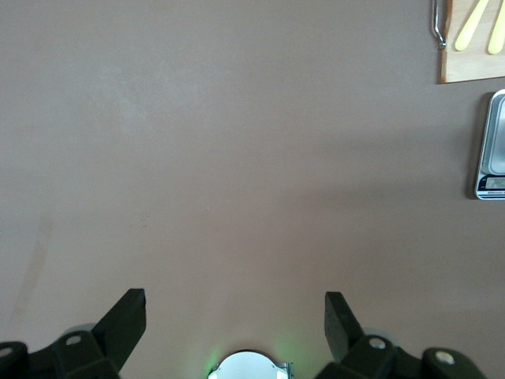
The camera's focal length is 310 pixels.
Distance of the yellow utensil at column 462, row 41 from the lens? 517 mm
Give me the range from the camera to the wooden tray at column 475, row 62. 531 mm
